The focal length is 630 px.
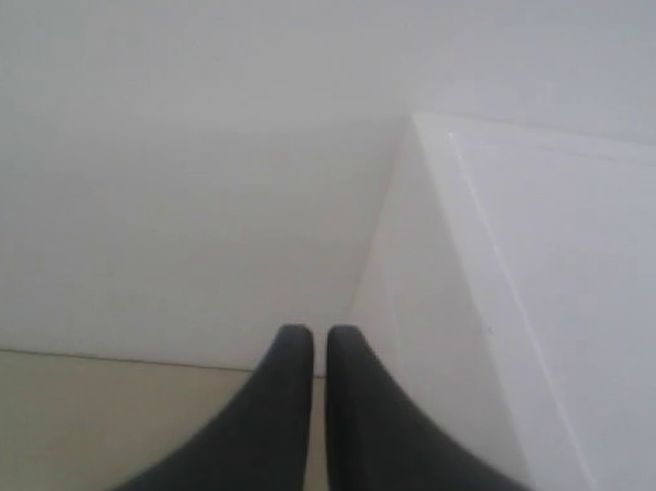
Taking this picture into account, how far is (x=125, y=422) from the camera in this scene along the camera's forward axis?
436 millimetres

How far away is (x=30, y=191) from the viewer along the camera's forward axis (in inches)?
14.77

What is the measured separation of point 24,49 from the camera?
319 mm

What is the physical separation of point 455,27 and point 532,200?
0.094 m

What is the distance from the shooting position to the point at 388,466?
2.73 inches

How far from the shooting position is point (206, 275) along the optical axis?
42.0 cm

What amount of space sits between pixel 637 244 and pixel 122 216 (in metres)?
0.286

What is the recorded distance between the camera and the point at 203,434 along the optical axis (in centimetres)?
7.5

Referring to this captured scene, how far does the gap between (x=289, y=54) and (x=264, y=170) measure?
0.242ft

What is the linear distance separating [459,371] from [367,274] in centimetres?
16.9

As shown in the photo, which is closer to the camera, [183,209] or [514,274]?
[514,274]

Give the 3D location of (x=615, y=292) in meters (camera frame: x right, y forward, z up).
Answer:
(0.118, 0.261, -0.019)

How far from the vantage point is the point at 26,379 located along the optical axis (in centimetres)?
45.1

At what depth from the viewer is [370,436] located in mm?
77

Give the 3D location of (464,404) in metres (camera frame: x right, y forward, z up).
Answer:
(0.050, 0.235, -0.059)

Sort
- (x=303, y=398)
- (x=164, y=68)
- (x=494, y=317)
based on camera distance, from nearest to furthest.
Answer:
(x=303, y=398)
(x=494, y=317)
(x=164, y=68)

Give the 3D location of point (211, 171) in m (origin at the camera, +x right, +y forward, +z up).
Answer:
(-0.068, 0.368, 0.043)

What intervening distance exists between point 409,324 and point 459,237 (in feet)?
0.205

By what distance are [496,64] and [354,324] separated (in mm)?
190

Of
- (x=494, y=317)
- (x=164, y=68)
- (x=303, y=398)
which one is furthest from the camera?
(x=164, y=68)

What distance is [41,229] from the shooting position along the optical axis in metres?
0.394

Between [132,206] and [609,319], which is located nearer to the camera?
[609,319]

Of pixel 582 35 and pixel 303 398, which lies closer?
pixel 303 398
